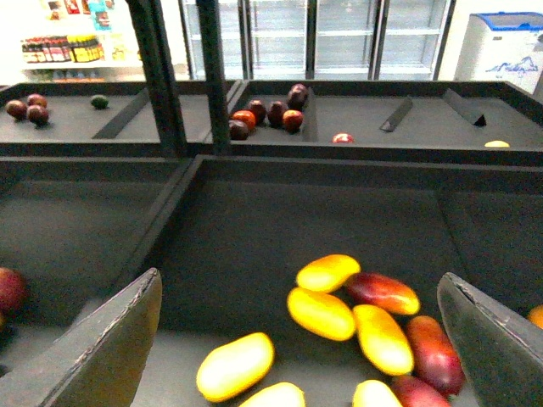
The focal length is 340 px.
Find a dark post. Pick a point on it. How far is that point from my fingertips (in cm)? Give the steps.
Where the fingertips would meet: pixel (298, 283), depth ≈ 10.0 cm
Dark post: pixel (149, 34), depth ≈ 76.3 cm
Ahead = object depth − fingertip depth = 76.3 − 10.0 = 66.3 cm
Right of the fingertips ≈ -28.5 cm
Down from the fingertips ≈ -41.8 cm
Total distance = √(ahead² + right² + down²) = √(66.3² + (-28.5)² + (-41.8)²) = 83.4 cm
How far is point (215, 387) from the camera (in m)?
0.445
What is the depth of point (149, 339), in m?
0.091
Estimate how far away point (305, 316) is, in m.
0.542
